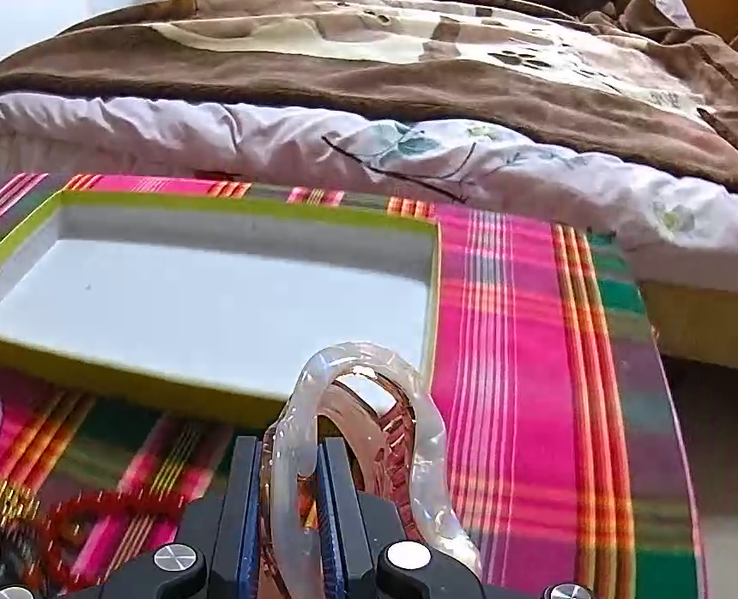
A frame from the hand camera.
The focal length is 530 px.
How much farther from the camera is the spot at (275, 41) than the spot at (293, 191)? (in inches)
20.6 inches.
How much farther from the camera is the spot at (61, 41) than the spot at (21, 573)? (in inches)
24.3 inches.
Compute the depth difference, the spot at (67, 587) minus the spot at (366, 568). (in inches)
3.5 inches.
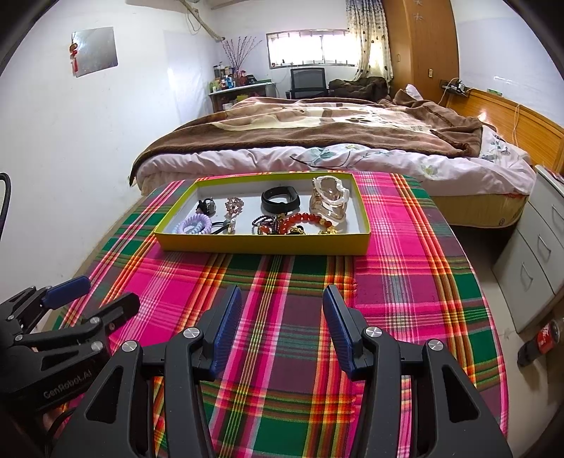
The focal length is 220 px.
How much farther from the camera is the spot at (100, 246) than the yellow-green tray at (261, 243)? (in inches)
32.7 inches.
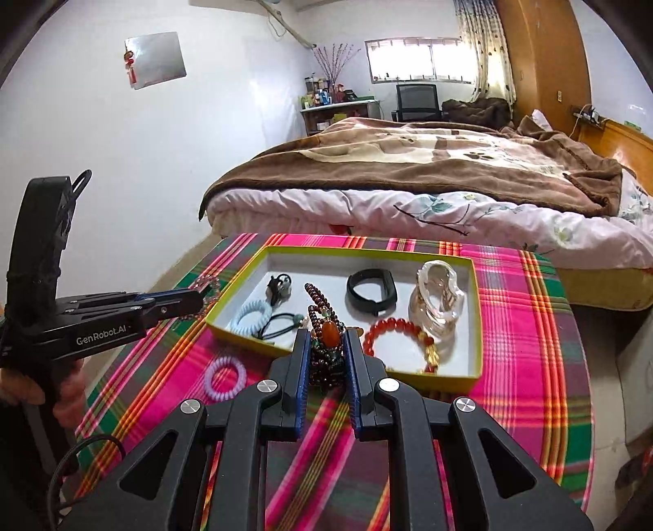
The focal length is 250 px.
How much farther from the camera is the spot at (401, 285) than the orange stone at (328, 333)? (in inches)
7.0 inches.
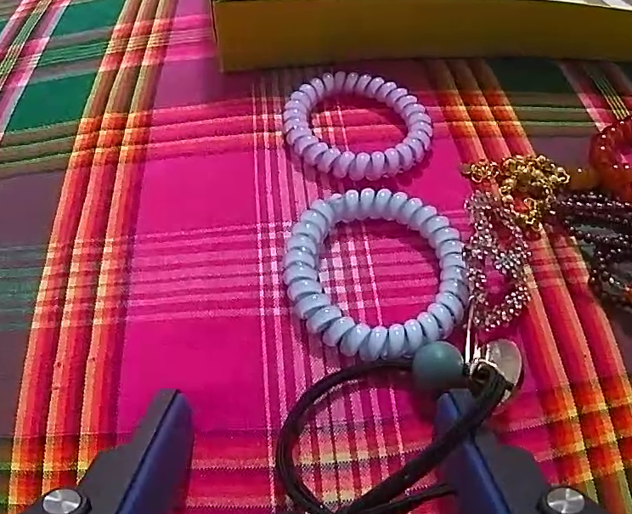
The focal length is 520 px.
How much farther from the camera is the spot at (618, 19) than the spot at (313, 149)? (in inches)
1.0 inches.
